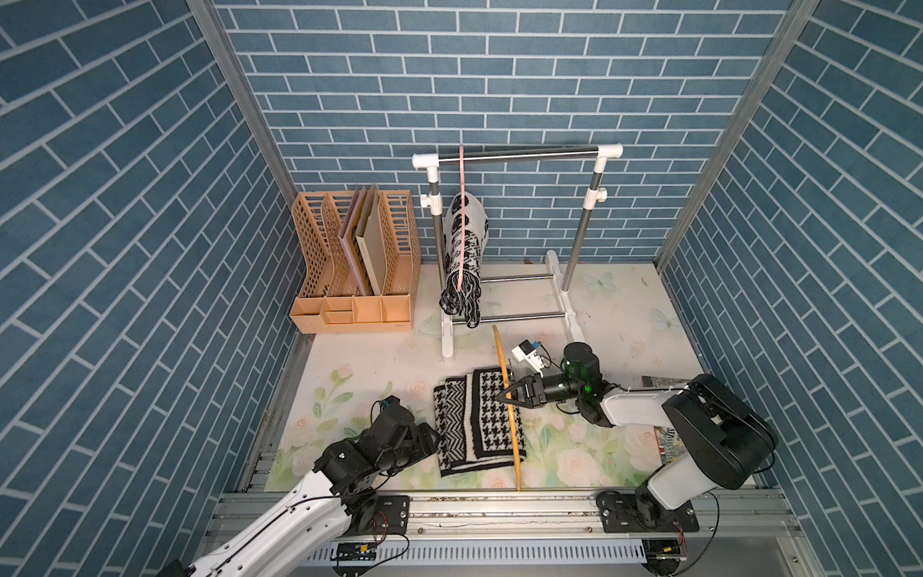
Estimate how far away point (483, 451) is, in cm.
79.3
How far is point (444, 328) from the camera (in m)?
1.017
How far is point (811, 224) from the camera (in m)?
0.708
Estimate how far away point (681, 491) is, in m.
0.580
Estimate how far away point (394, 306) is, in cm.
103.8
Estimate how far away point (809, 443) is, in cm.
71.3
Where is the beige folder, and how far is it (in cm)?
(371, 243), 89.6 cm
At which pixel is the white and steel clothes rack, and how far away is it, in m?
(569, 314), 1.052 m
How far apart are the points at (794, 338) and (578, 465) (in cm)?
53.6
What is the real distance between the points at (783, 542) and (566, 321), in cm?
65.1
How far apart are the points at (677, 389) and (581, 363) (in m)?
0.184
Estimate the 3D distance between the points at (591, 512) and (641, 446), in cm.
19.8
